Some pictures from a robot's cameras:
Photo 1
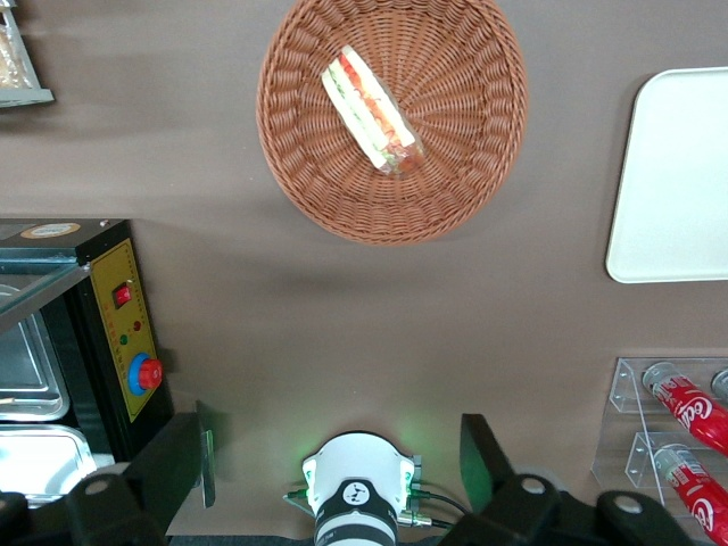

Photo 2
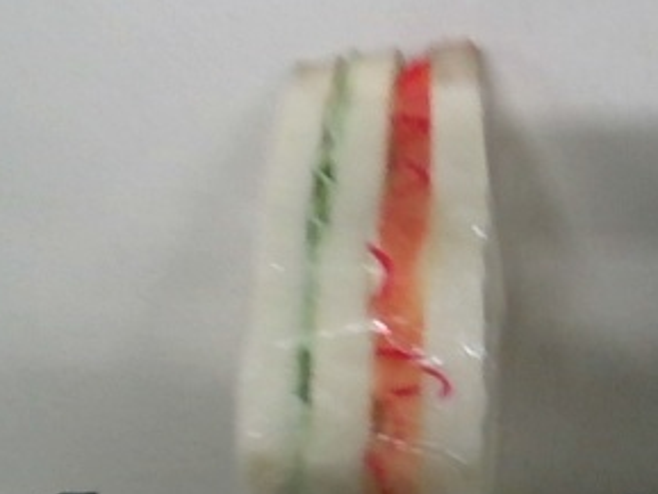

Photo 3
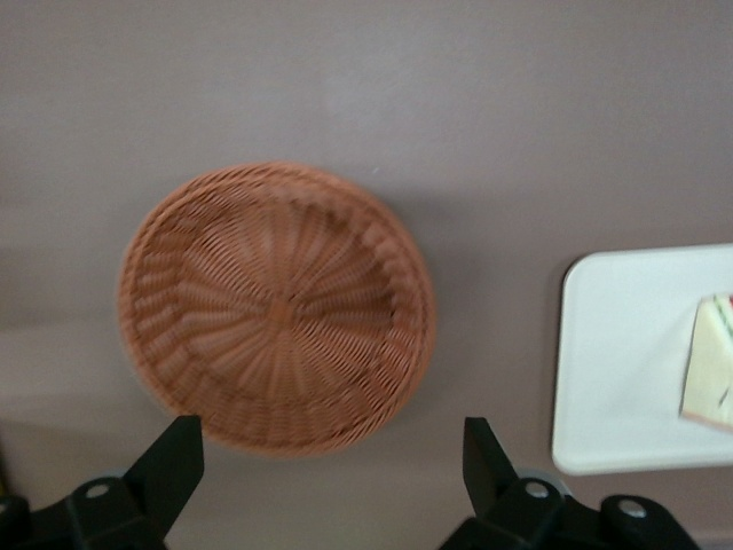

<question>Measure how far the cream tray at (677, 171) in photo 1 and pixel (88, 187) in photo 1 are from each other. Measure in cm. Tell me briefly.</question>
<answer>~75.3 centimetres</answer>
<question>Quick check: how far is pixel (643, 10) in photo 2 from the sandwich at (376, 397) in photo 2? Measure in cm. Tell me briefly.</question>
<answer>Best guess: 11.4 centimetres.</answer>
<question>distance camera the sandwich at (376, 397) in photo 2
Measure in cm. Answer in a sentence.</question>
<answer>The camera is 16.9 centimetres from the sandwich at (376, 397) in photo 2.</answer>
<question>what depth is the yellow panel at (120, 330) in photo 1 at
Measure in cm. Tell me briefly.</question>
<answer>56.2 centimetres from the camera.</answer>
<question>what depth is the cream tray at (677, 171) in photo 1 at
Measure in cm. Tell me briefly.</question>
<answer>Approximately 54.9 centimetres.</answer>
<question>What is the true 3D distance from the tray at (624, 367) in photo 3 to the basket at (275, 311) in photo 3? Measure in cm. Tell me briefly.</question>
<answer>approx 38.7 centimetres</answer>
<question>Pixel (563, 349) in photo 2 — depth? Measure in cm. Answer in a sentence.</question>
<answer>I'd say 23.3 centimetres.</answer>
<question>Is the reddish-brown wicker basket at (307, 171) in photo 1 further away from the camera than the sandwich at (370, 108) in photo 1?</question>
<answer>yes</answer>
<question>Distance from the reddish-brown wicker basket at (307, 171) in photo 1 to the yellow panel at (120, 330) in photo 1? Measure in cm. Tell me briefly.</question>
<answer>roughly 31.5 centimetres</answer>
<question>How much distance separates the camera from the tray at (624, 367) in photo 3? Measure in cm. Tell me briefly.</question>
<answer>49.1 centimetres or so.</answer>
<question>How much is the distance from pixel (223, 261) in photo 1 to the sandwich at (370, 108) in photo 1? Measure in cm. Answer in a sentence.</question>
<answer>It comes to 30.2 centimetres.</answer>
